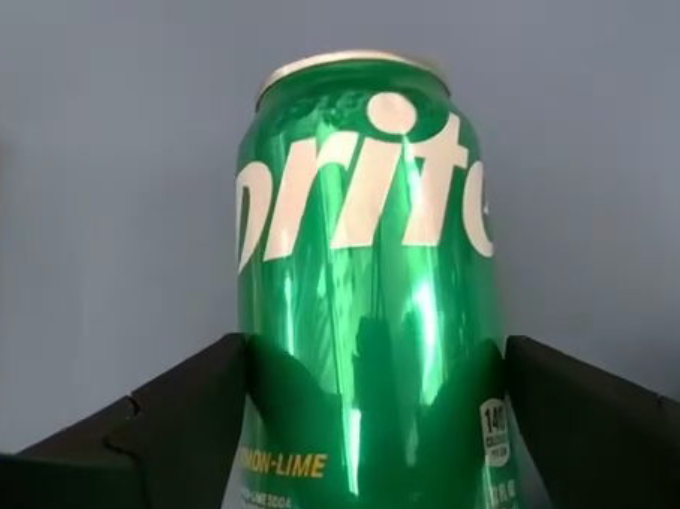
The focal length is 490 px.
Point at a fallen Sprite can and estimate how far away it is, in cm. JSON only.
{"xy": [366, 285], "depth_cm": 9.1}
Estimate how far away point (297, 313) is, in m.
0.094
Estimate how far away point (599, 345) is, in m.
0.127
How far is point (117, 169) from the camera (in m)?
0.130
